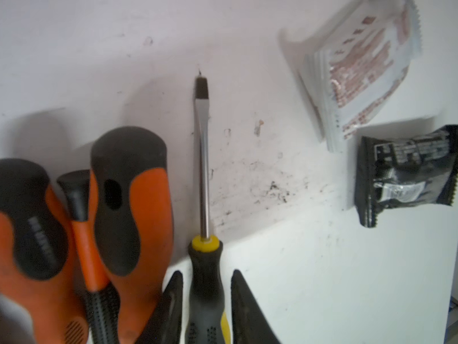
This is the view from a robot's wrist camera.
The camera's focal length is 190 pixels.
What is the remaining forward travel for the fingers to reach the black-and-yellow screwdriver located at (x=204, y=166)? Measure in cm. Approximately 2.2 centimetres.
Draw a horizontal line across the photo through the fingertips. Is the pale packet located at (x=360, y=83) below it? No.
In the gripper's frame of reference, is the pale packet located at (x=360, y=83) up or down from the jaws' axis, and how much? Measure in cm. Move 8.1 centimetres up.
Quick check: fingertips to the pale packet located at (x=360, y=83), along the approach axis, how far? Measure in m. Close to 0.036 metres.
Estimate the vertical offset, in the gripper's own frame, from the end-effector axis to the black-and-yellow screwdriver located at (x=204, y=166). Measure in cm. It's 4.8 centimetres up in the gripper's frame.
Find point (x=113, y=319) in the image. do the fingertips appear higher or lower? In the image, the fingertips appear higher than point (x=113, y=319).
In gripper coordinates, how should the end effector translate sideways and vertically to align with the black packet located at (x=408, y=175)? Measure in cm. You'd move 12.1 centimetres right and 3.4 centimetres up.
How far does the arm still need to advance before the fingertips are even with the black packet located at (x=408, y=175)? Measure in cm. About 4.0 centimetres.
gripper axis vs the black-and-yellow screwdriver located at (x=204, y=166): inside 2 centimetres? No.
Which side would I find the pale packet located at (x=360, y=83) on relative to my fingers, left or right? Easy: right.
